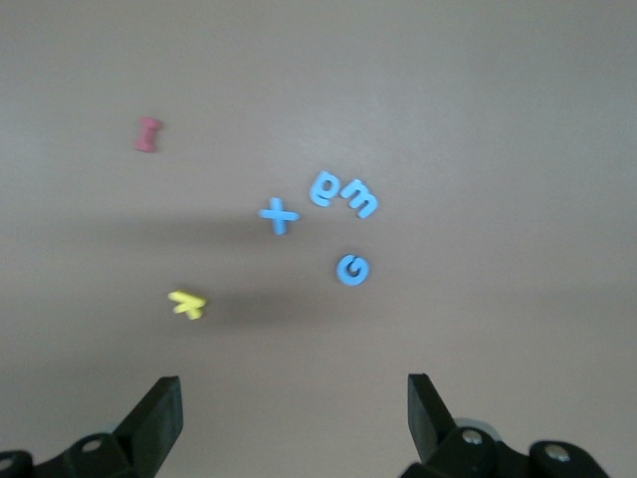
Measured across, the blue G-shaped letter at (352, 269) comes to 35 millimeters.
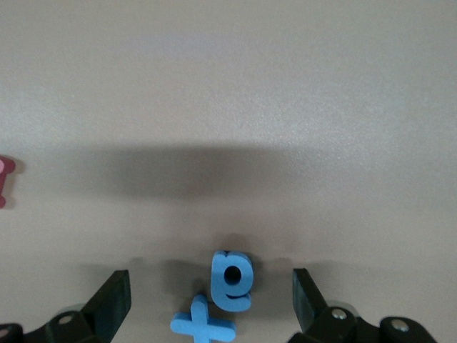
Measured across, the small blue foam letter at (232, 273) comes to 23 millimeters.
